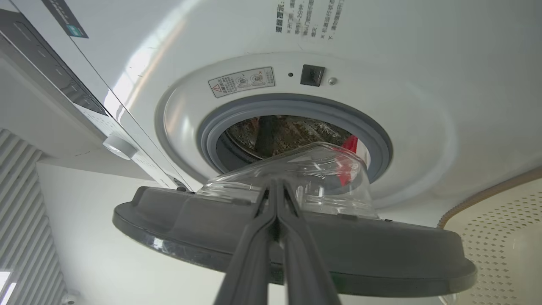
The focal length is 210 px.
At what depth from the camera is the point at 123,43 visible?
0.20 meters

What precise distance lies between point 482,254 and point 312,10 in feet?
1.78

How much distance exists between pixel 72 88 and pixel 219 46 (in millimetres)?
244

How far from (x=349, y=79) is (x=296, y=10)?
89 millimetres

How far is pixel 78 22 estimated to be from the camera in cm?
18.3

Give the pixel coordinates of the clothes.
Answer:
(349,145)

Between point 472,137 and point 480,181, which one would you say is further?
point 480,181

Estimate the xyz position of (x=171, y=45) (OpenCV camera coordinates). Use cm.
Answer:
(-9.1, -11.4, 18.9)

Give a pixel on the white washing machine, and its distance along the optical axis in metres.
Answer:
[423,85], 0.180 metres

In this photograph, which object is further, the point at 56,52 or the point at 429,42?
the point at 56,52

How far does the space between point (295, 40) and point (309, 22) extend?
0.64 inches

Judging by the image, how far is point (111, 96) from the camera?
0.27 meters

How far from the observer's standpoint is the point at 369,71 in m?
0.19

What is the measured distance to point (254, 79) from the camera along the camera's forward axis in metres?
0.23

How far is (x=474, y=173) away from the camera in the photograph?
276 mm

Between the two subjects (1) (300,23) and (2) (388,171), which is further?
(2) (388,171)

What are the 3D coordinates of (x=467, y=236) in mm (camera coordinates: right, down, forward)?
(397, 136, 398)

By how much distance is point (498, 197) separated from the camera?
1.008 ft

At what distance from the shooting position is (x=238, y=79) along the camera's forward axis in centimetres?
23.4
